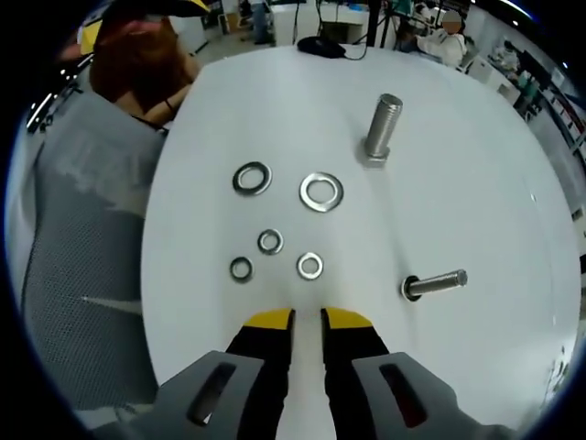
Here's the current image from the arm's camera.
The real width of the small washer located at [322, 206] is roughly 4 centimetres.
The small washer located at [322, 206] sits 15 centimetres from the camera.
